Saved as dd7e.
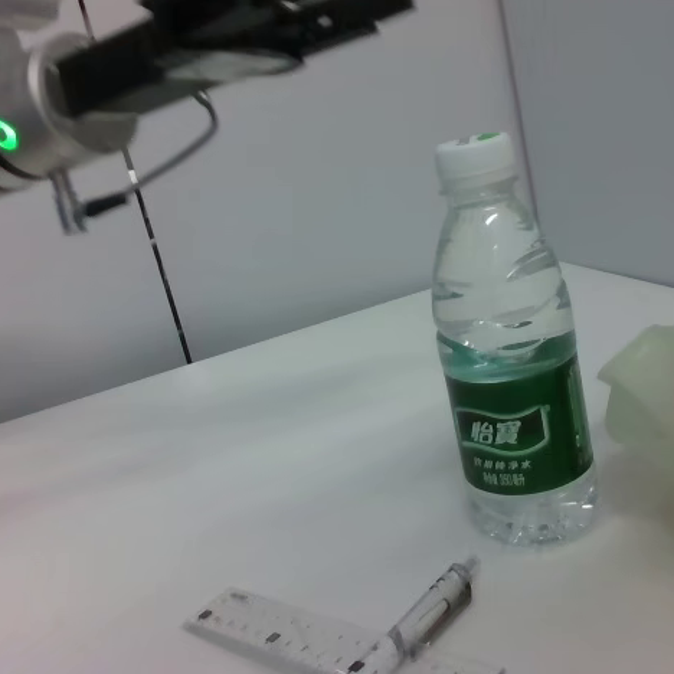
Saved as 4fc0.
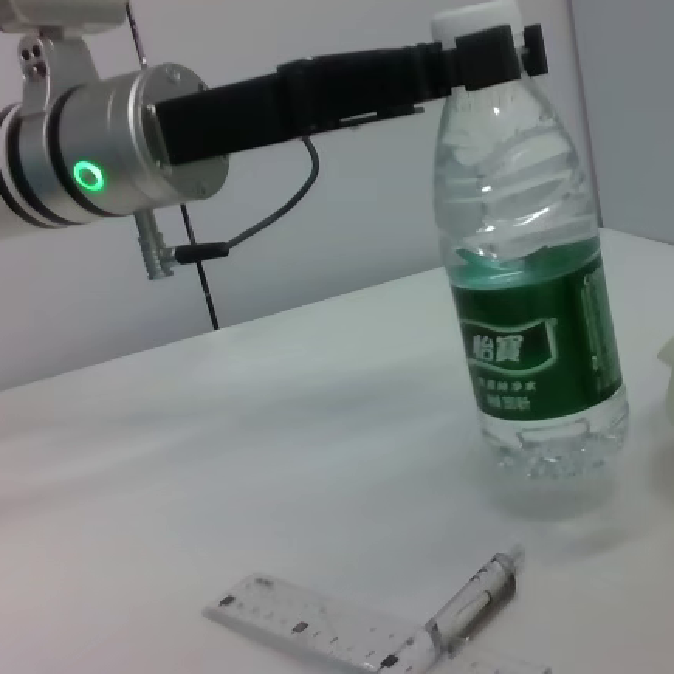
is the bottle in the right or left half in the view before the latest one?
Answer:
right
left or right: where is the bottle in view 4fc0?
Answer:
right
